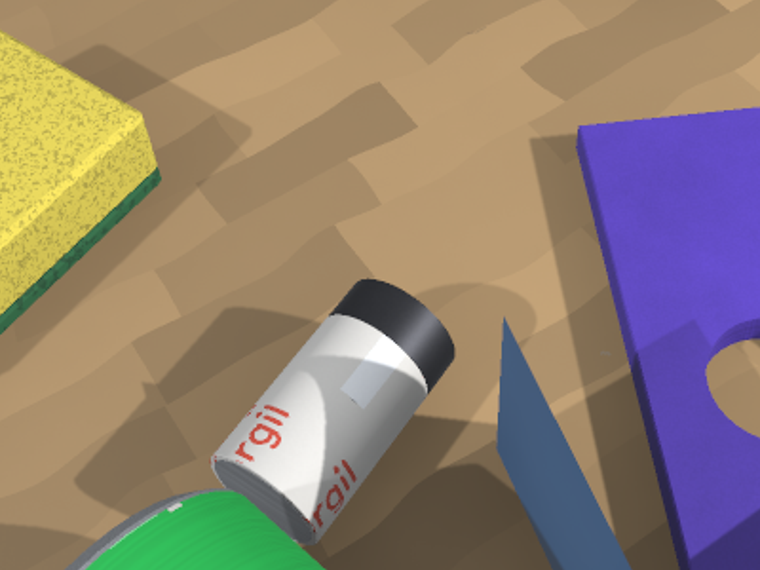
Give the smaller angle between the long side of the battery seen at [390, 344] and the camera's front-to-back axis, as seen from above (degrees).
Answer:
39 degrees
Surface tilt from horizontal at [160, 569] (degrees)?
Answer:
14 degrees
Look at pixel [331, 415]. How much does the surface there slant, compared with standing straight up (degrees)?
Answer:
69 degrees
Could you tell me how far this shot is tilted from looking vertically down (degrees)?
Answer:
34 degrees
